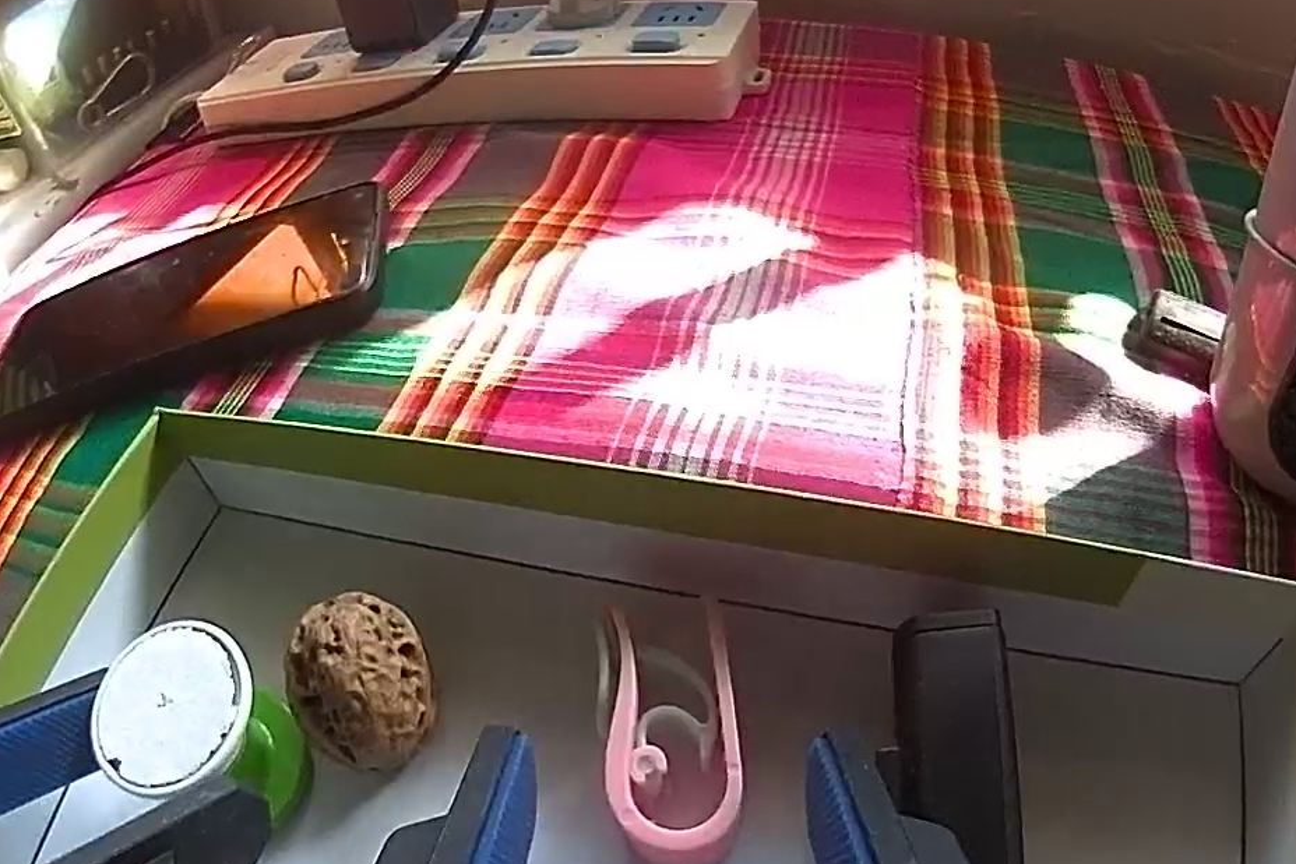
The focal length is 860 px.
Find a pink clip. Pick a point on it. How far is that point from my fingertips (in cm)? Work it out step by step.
Where the fingertips would meet: at (670, 773), depth ~ 12.9 cm
Pink clip: at (672, 761), depth ~ 13.6 cm
Ahead = object depth - fingertip depth = 13.6 - 12.9 = 0.7 cm
Right of the fingertips ~ 0.0 cm
Down from the fingertips ~ 0.0 cm
Total distance = sqrt(ahead**2 + right**2 + down**2) = sqrt(0.7**2 + 0.0**2 + 0.0**2) = 0.7 cm
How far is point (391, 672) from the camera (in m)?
0.139
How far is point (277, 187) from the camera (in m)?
0.306
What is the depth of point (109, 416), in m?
0.227
